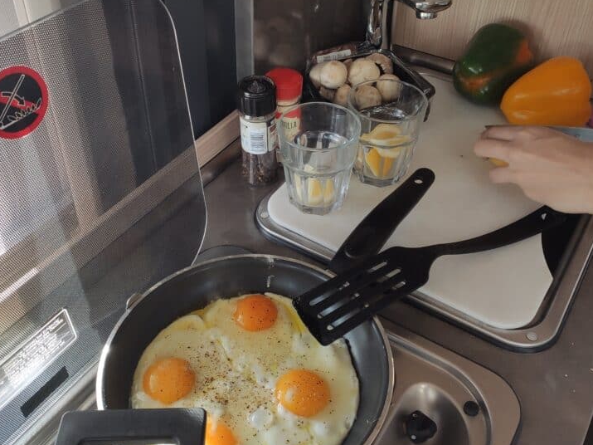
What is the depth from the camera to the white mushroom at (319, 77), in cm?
100.7
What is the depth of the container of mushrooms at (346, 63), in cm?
100.0
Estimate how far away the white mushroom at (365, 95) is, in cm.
96.9
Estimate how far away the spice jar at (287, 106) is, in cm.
89.6
